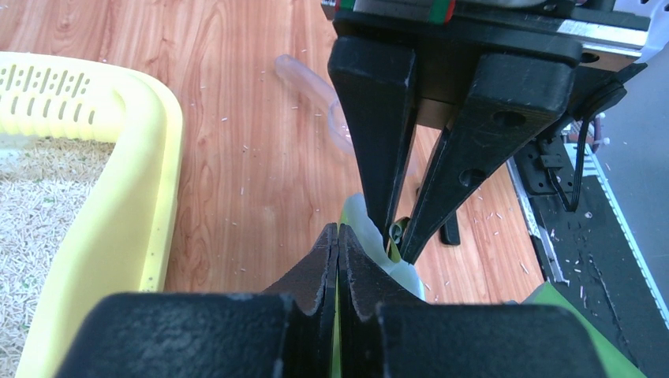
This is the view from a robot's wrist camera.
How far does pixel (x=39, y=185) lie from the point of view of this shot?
13.1in
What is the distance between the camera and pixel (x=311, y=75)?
17.7in
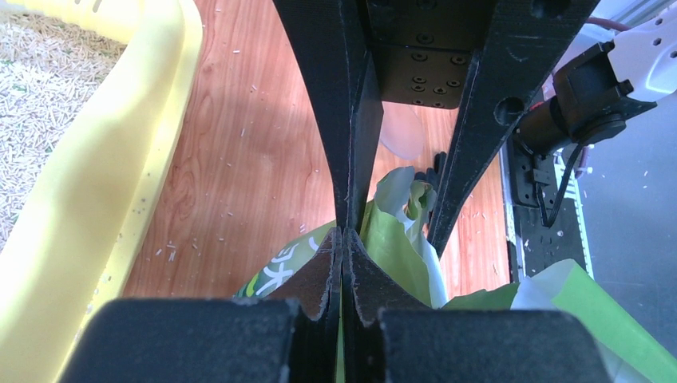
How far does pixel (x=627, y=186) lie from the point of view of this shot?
20.3in
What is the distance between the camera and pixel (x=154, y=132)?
9.2in
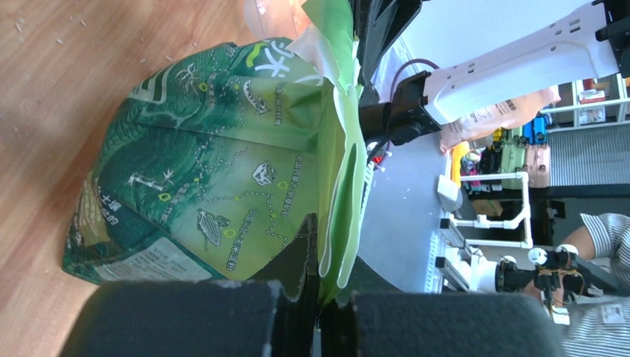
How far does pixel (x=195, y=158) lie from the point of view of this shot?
6.9in
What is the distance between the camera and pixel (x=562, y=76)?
13.5in
